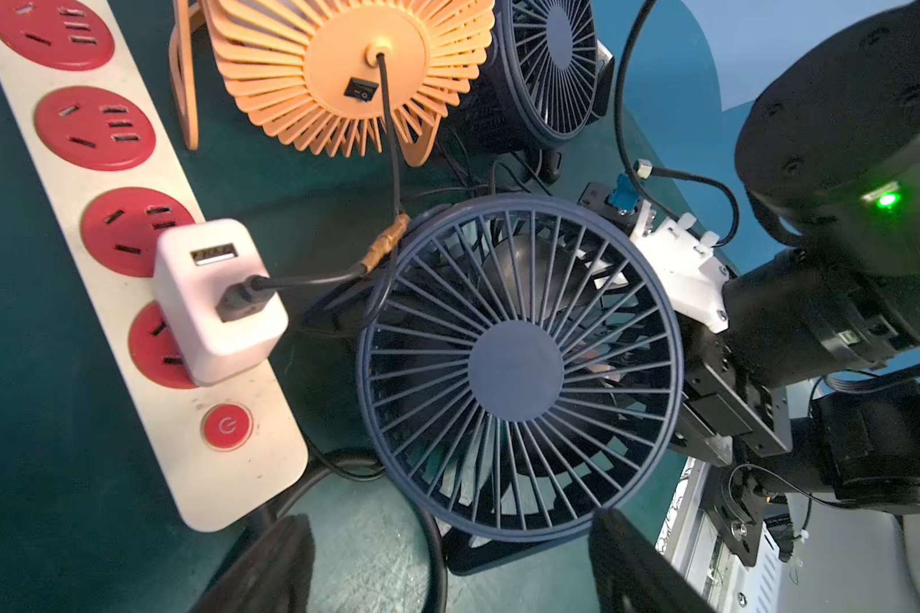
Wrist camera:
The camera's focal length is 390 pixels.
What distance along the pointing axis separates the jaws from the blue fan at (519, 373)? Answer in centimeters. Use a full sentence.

The approach depth from the fingertips to the blue fan at (519, 373) is about 5.3cm.

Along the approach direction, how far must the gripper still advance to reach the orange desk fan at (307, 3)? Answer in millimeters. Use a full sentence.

The approach-axis offset between the TCP and the orange desk fan at (307, 3) is 109mm.

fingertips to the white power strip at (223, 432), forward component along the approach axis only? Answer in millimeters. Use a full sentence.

The gripper's remaining advance to be level with the white power strip at (223, 432) is 38mm.

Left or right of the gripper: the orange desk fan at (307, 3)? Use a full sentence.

To grasp the orange desk fan at (307, 3), the jaws have to slide left.

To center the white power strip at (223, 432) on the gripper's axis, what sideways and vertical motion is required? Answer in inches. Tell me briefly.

Move 3.3in left and 0.8in down.

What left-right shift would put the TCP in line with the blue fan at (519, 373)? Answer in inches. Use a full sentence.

Compared with the fingertips, the blue fan at (519, 373) sits off to the side by 0.9in right.

